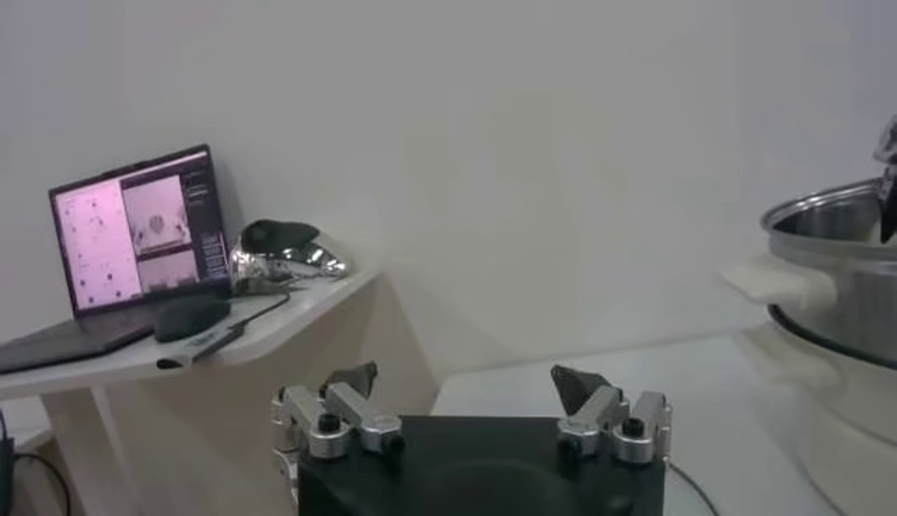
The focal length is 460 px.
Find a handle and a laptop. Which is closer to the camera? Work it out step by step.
Handle: pixel (774, 282), depth ~ 31.0 cm
Laptop: pixel (138, 220), depth ~ 81.1 cm
Comparison: 31.0 < 81.1
Answer: handle
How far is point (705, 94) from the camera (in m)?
0.64
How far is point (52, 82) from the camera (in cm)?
83.0
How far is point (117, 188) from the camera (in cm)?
81.6
